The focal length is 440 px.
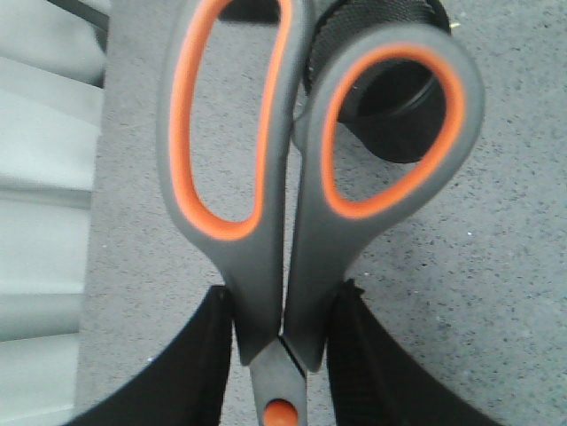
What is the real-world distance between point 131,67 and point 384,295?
38.6 cm

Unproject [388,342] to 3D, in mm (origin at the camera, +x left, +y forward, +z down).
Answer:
(-20, 86, 29)

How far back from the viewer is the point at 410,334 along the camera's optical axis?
30.1 cm

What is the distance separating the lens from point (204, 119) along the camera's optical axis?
441 mm

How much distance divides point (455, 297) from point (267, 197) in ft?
0.76

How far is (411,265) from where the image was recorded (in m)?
0.31

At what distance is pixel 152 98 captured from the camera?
0.48 meters

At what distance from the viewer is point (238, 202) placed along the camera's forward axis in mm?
397

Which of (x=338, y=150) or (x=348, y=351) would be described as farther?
(x=338, y=150)

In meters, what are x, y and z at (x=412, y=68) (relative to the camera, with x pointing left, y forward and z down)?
(-0.093, 0.319, -0.092)

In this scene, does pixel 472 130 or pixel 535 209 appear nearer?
pixel 472 130

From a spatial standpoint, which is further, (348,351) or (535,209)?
(535,209)

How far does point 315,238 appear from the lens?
0.11 m

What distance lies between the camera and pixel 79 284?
462mm

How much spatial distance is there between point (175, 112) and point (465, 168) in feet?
0.86

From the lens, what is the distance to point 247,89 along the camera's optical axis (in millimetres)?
423
